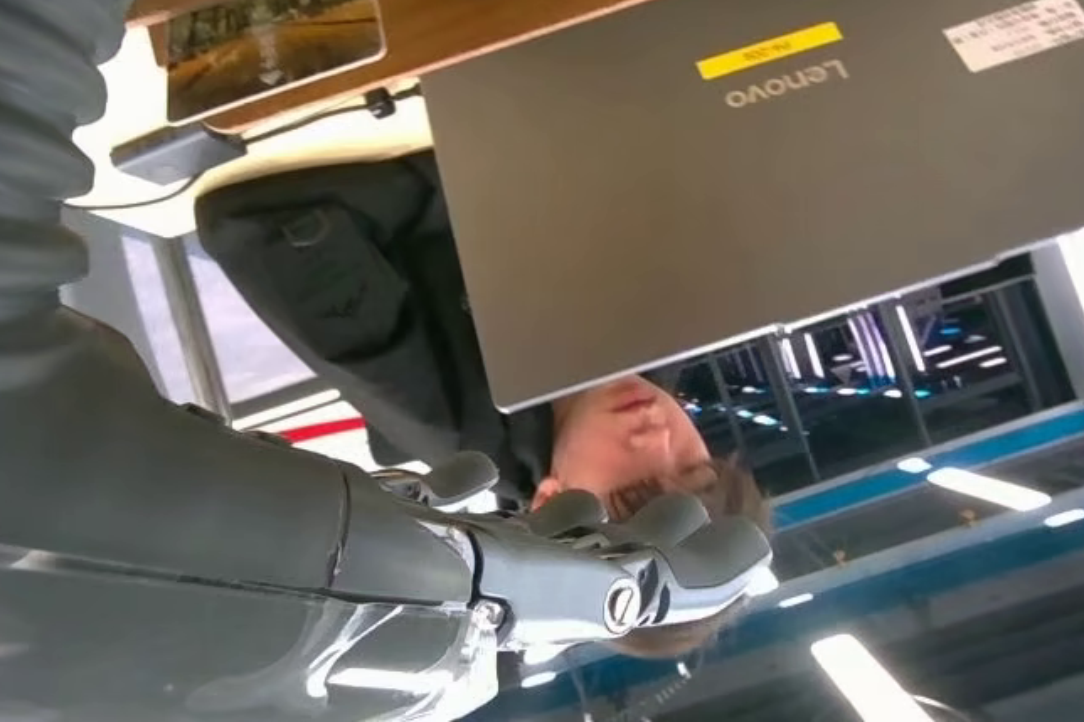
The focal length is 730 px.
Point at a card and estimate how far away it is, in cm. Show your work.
Pixel: (271, 24)
Edge pixels: (166, 73), (375, 11)
Span in pixels = sqrt((375 - 166)^2 + (73 - 11)^2) = 218 px
Physical span: about 5.4 cm
Distance = focal length * physical span / span in pixels = 730 * 5.4 / 218 = 18.1 cm
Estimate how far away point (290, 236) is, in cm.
57.9
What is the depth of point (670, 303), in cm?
32.8
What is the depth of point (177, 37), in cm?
18.5
